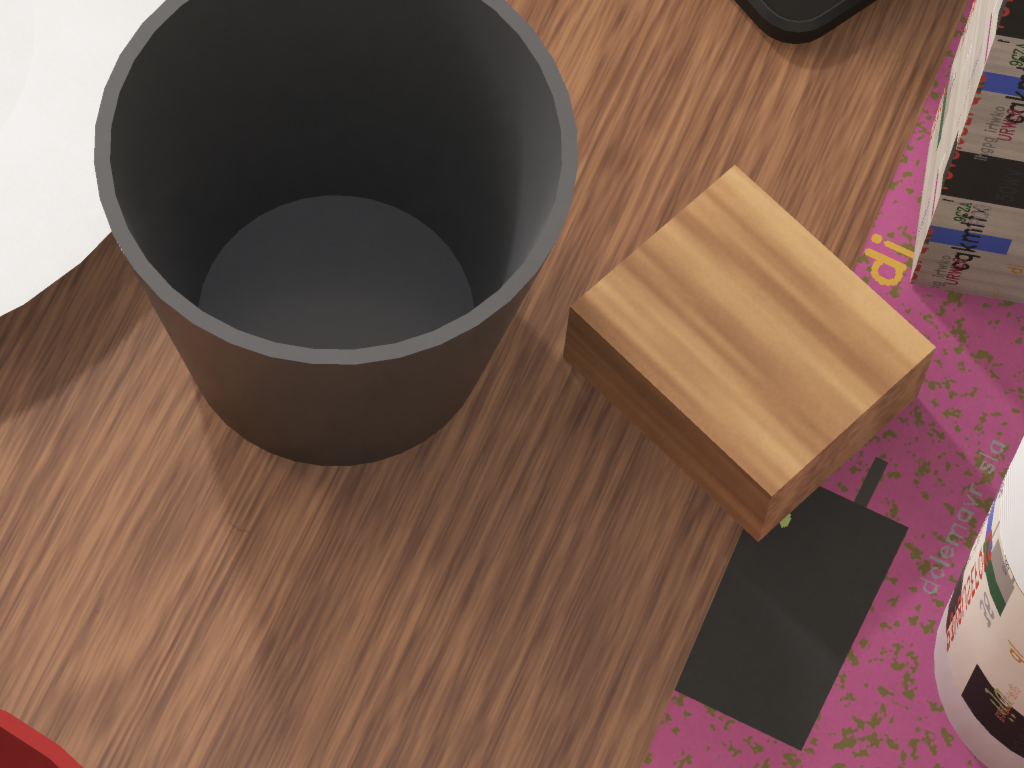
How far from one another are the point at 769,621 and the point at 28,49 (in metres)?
0.199

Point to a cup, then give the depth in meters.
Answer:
(335, 205), 0.711 meters

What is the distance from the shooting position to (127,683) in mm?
669

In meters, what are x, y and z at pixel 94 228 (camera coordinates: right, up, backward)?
(-0.085, 0.032, -0.694)

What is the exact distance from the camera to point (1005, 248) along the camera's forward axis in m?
0.693

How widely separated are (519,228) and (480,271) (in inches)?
1.27

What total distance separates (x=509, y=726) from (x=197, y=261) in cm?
11.5

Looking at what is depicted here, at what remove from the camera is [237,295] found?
70.1 centimetres

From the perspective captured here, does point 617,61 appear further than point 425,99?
Yes

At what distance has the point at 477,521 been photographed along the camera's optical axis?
2.253ft

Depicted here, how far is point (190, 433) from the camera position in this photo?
692 millimetres

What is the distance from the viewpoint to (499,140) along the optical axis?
0.669 meters

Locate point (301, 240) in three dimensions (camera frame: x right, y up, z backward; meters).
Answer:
(-0.044, 0.030, -0.707)

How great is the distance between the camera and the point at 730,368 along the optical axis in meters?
0.677

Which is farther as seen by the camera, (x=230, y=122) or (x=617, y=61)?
(x=617, y=61)

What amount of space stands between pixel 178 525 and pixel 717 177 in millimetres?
137

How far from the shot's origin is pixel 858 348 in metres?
0.681
